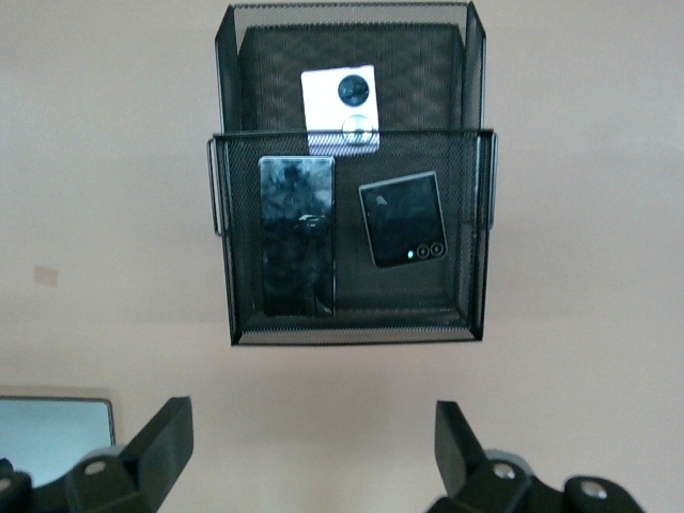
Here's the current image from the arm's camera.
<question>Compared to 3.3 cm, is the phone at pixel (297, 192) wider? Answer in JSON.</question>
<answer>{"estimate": true}</answer>
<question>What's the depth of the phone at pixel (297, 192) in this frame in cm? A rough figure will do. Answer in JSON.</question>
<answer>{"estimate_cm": 42}</answer>
